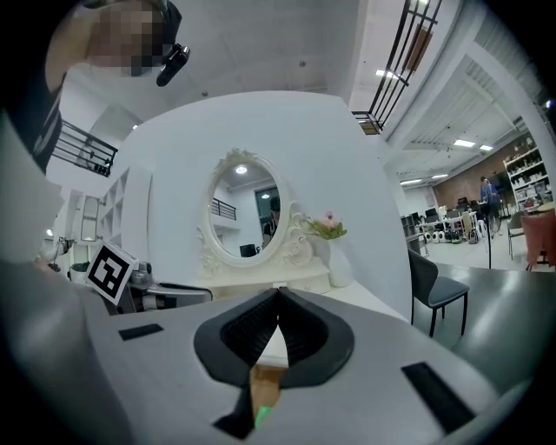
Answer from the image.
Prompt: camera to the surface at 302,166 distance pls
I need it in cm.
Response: About 69.3 centimetres

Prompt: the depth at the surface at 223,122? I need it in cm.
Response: About 85.8 centimetres

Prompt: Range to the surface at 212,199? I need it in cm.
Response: About 77.6 centimetres

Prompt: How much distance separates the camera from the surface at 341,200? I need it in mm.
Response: About 638 millimetres

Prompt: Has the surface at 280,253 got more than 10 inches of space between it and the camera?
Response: Yes

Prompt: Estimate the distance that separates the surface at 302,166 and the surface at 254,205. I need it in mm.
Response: About 352 millimetres

